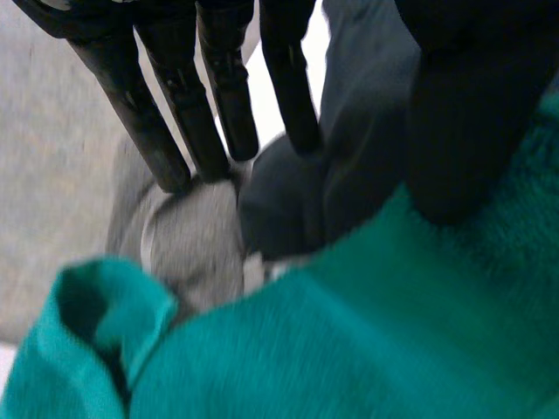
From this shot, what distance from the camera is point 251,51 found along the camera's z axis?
597mm

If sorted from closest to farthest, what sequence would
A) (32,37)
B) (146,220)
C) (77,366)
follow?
1. (77,366)
2. (146,220)
3. (32,37)

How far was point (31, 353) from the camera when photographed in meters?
0.20

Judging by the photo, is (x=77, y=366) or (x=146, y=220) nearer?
(x=77, y=366)

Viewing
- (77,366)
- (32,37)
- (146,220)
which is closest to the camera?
(77,366)

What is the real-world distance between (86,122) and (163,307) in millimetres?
444

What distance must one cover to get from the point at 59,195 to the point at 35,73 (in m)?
0.17

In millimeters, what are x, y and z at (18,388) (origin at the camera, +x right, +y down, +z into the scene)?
(-148, 99, 192)

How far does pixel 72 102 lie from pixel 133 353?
17.97 inches

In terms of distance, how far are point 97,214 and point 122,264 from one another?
36.7cm

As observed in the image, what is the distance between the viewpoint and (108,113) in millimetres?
525

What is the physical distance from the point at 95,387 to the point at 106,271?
0.248 ft

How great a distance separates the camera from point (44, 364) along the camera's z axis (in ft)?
0.64

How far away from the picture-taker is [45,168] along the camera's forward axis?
501 mm

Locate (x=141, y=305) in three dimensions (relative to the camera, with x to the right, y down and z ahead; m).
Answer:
(-0.081, 0.055, 0.200)

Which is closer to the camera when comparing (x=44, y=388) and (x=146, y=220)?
(x=44, y=388)

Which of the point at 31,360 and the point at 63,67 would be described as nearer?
the point at 31,360

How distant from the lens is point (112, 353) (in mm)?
192

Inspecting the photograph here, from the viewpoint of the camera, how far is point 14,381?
0.635ft

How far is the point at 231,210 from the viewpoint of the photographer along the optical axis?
0.804 ft

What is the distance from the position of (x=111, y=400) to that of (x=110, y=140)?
0.45 meters

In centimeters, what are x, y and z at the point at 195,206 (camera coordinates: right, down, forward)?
(-6.3, -0.4, 25.2)

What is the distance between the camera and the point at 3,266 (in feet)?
1.64
